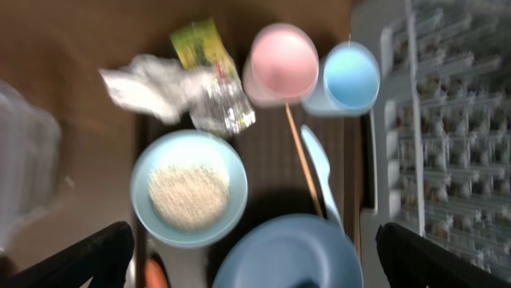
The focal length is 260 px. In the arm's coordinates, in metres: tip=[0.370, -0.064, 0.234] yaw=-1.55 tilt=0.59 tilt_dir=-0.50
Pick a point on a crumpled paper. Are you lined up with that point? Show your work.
Crumpled paper: at (148, 84)
Going straight down, the gripper lands at: (195, 180)
Offset right in the picture ≈ -0.056 m
Offset up in the picture ≈ 0.108 m
Picture right, in the arm's axes = (cos(yaw), sin(yaw)) = (cos(-1.55), sin(-1.55)) = (0.021, -1.000)
Picture up, in the arm's axes = (-sin(yaw), cos(yaw)) = (1.000, 0.021)
Move = offset right × picture right + offset up × picture up = -0.056 × (0.021, -1.000) + 0.108 × (1.000, 0.021) = (0.107, 0.058) m
New position = tip + move = (0.370, -0.064) + (0.107, 0.058) = (0.477, -0.006) m
Distance to move = √(0.107² + 0.058²) = 0.122 m
Lined up (within 0.02 m)? 0.122 ≥ 0.02, so no
